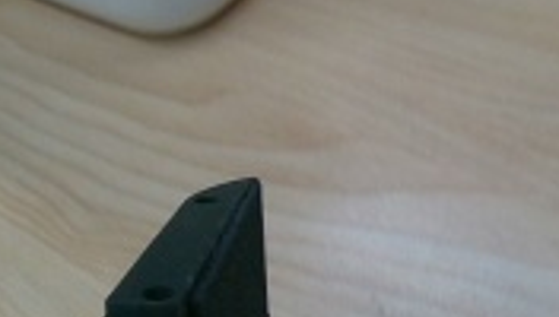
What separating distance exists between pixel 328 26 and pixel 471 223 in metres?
0.108

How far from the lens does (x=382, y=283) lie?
0.661 ft

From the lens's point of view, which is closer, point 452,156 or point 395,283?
point 395,283

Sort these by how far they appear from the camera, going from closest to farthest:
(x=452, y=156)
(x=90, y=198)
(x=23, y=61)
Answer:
(x=452, y=156) → (x=90, y=198) → (x=23, y=61)

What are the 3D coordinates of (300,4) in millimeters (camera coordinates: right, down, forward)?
(10, -62, 289)

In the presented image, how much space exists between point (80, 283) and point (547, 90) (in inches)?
6.63

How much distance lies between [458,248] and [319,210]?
0.155 feet

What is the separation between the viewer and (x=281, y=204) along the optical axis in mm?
228

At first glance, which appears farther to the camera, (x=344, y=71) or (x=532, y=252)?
(x=344, y=71)

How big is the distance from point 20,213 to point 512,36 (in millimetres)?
187

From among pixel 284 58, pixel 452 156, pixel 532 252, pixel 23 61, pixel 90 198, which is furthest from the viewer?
pixel 23 61

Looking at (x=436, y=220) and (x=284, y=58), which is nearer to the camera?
(x=436, y=220)

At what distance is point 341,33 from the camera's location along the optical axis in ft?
0.895

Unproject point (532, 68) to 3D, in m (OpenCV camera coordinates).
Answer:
(0.091, -0.033, 0.240)

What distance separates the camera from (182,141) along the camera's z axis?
0.256m

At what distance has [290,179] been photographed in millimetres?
234

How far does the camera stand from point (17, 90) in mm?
294

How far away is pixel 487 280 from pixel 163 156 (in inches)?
4.82

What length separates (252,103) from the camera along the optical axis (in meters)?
0.260

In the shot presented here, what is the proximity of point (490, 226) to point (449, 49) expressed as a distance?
8.0cm

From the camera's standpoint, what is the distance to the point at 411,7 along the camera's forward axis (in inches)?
10.78

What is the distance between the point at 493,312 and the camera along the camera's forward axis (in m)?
0.187

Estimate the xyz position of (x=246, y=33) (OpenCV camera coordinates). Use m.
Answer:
(-0.012, -0.050, 0.285)
